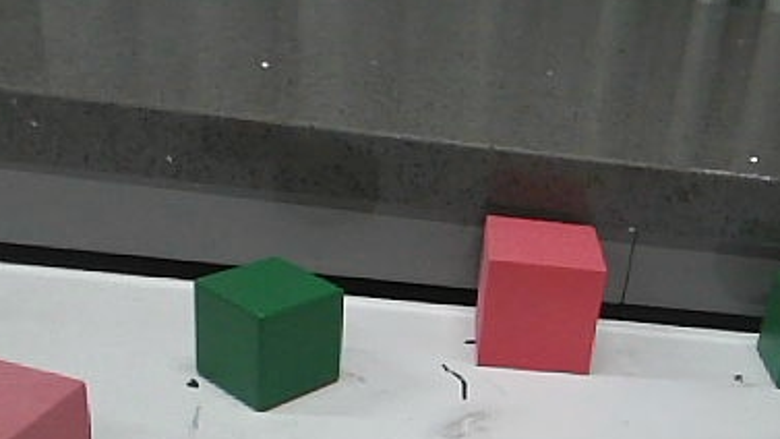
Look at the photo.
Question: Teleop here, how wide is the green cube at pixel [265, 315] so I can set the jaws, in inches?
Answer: Somewhere near 2.5in.

